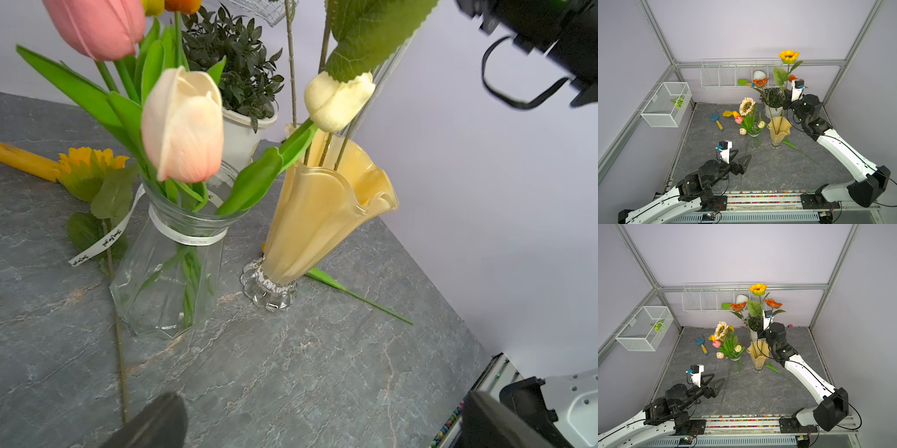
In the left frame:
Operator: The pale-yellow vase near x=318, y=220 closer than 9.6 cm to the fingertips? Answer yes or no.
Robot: no
